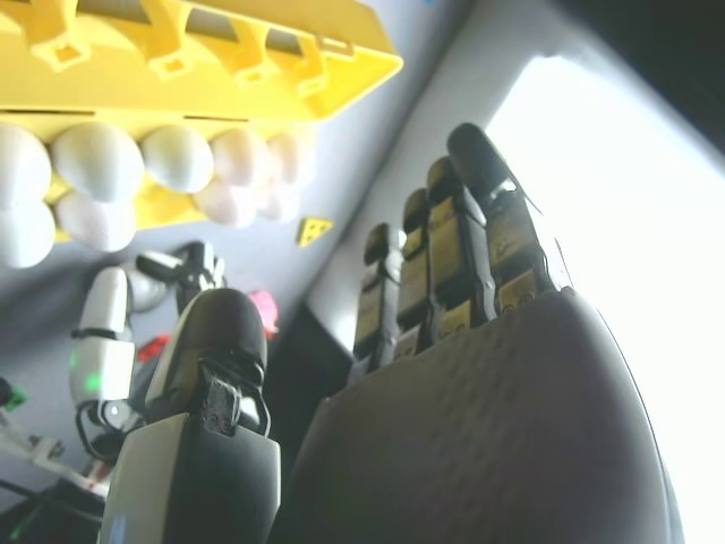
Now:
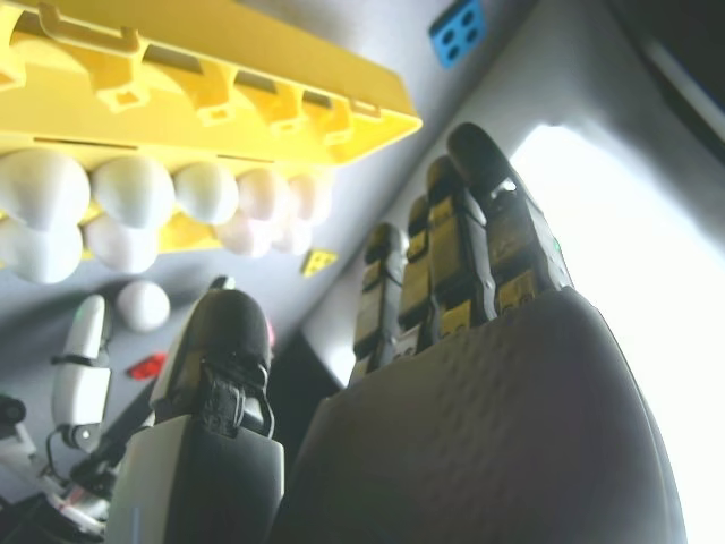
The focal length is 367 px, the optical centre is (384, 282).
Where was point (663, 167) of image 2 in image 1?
[670, 92]
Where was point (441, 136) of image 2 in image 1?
[430, 84]
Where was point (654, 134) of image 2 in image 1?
[658, 56]
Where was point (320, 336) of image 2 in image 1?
[324, 307]
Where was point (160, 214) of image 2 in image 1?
[130, 185]
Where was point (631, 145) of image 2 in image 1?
[634, 71]
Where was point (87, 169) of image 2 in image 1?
[44, 141]
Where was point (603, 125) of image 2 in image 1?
[603, 53]
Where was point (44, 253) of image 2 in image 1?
[13, 236]
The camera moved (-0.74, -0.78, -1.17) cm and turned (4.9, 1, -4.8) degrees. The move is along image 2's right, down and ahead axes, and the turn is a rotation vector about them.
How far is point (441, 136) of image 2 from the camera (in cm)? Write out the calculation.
In image 1: (430, 84)
Lens distortion: small
With the camera's turn undone = (430, 84) rotated by (-4.9, -1, 4.8) degrees = (436, 127)
Parallax in y = 127 - 136 = -9 px, too small to triangulate
Depth by eye ≈ 42.2 cm
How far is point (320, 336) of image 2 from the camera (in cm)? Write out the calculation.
In image 1: (324, 307)
Lens distortion: small
With the camera's turn undone = (324, 307) rotated by (-4.9, -1, 4.8) degrees = (314, 333)
Parallax in x = 314 - 320 = -6 px, too small to triangulate
Depth by eye ≈ 62.6 cm
